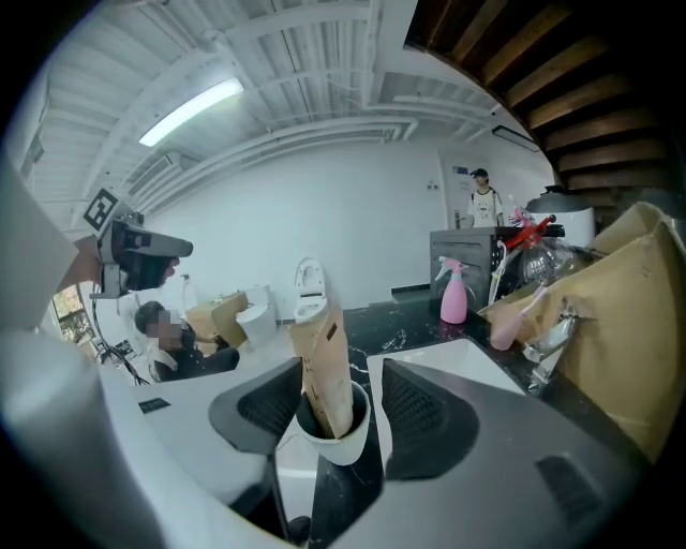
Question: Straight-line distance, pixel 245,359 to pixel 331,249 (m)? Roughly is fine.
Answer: approximately 1.86 meters

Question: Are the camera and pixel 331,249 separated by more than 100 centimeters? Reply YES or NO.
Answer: YES

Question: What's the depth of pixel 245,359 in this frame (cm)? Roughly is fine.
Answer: approximately 173 centimeters

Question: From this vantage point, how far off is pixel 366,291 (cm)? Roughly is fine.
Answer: approximately 239 centimeters

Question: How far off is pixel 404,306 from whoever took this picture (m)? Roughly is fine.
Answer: approximately 0.63 meters

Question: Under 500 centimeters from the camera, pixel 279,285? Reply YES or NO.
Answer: YES

